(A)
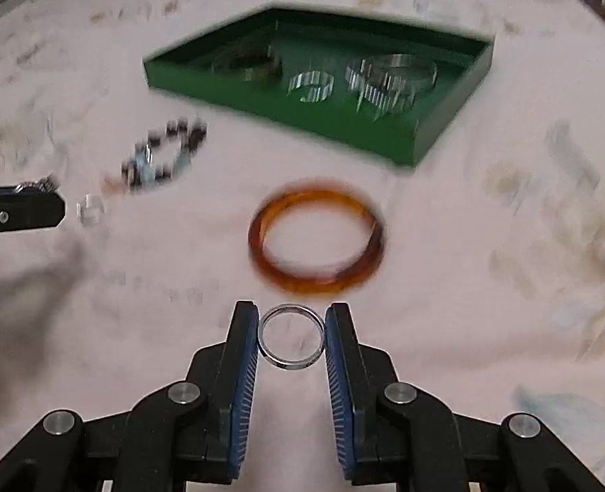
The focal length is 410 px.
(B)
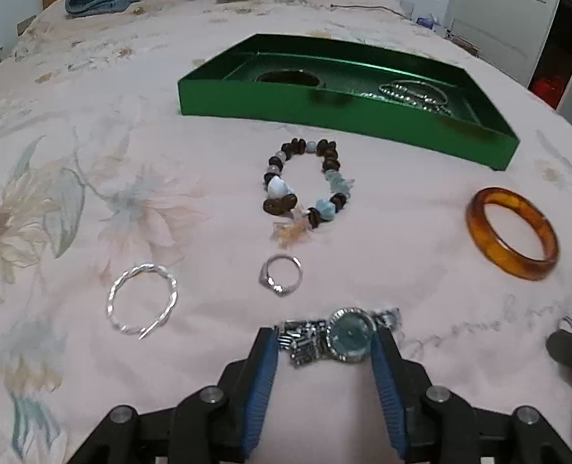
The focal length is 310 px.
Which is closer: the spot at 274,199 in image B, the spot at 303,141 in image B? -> Between the spot at 274,199 in image B and the spot at 303,141 in image B, the one more in the foreground is the spot at 274,199 in image B.
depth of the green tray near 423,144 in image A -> The distance from the camera to the green tray near 423,144 in image A is 26.1 cm.
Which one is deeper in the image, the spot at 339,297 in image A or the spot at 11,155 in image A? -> Between the spot at 11,155 in image A and the spot at 339,297 in image A, the more distant from the lens is the spot at 11,155 in image A.
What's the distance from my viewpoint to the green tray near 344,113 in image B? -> The green tray near 344,113 in image B is at a depth of 22.9 cm.
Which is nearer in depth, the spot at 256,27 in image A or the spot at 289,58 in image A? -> Looking at the spot at 256,27 in image A and the spot at 289,58 in image A, the camera sits closer to the spot at 289,58 in image A.
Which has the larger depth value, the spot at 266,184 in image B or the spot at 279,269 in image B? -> Between the spot at 279,269 in image B and the spot at 266,184 in image B, the one that lies farther from the camera is the spot at 266,184 in image B.
